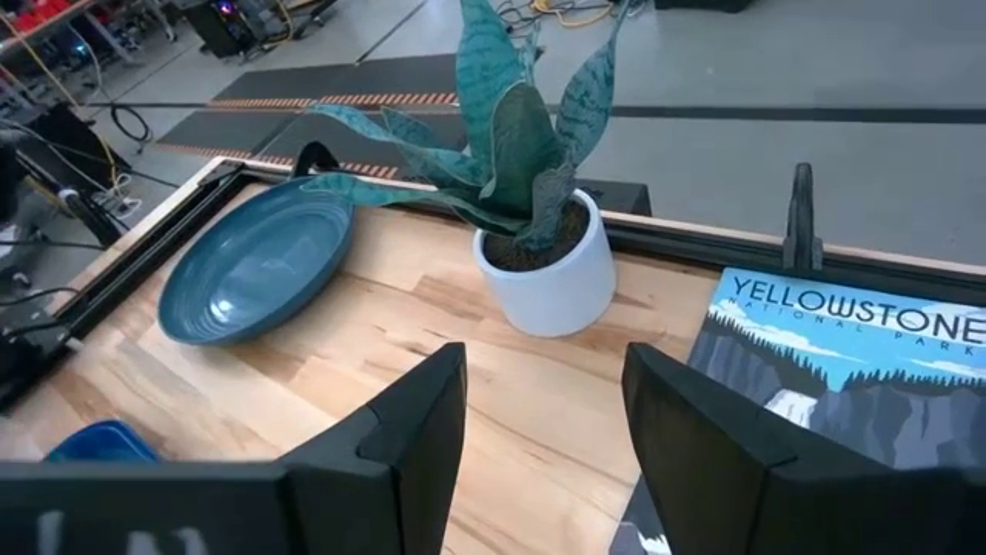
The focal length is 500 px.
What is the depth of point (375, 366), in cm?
44.3
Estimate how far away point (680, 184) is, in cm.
176.0
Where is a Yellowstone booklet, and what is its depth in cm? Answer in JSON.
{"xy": [857, 359], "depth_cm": 30.7}
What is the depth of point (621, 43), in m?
2.585
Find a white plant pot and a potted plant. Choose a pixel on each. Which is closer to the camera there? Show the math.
White plant pot: at (556, 298), depth ~ 36.4 cm
Potted plant: at (521, 147), depth ~ 24.9 cm
Depths: 24.9 < 36.4
Closer: potted plant
